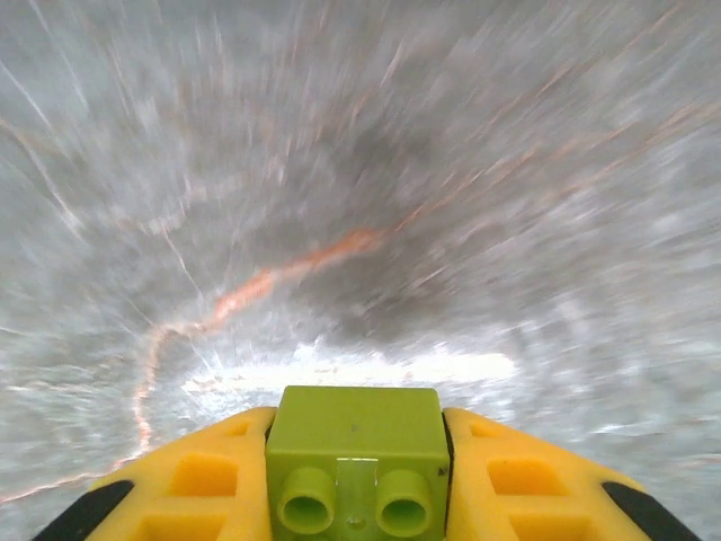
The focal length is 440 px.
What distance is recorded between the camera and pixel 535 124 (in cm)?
11.8

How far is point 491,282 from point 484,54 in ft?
0.204

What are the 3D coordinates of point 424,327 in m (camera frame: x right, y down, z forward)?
(0.018, 0.018, 0.133)

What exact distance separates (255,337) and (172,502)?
78mm

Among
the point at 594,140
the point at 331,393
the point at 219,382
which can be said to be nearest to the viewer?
the point at 331,393

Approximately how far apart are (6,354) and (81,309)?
3.1 centimetres

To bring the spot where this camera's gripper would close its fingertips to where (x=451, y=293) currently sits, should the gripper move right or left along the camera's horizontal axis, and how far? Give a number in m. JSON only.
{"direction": "right", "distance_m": 0.025}

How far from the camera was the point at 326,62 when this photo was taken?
116 mm

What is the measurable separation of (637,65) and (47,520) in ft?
0.771

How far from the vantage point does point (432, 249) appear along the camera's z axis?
0.127 m

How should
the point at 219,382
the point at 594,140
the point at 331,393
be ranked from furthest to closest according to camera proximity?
the point at 219,382 → the point at 594,140 → the point at 331,393

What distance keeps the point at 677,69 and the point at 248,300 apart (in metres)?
0.134

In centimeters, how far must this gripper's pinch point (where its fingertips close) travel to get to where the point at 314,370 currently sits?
4.7

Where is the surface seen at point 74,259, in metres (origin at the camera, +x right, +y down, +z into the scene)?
(-0.087, -0.002, 0.131)

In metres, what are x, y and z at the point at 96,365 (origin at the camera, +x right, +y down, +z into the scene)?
(-0.086, 0.031, 0.139)

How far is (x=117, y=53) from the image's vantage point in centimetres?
11.7

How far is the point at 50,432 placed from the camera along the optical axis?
145 millimetres

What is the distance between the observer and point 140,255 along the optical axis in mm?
130

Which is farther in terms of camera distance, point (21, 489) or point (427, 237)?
point (21, 489)

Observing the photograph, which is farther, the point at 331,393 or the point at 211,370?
the point at 211,370

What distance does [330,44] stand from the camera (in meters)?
0.115

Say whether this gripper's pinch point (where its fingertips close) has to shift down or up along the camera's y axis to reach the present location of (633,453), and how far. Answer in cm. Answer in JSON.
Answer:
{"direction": "down", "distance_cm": 2.6}

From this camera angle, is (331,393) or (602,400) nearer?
(331,393)

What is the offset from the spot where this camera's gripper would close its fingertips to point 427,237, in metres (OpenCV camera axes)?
(0.018, -0.044, 0.033)

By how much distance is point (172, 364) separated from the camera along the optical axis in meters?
0.138

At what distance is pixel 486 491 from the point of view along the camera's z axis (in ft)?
0.200

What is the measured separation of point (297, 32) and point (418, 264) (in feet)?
0.231
